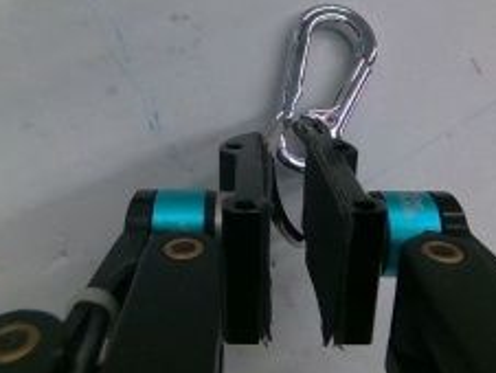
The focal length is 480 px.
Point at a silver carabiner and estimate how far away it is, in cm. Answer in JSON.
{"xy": [328, 16], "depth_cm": 13.1}
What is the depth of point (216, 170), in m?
0.12
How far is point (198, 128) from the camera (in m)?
0.12
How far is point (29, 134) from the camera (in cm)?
11.3
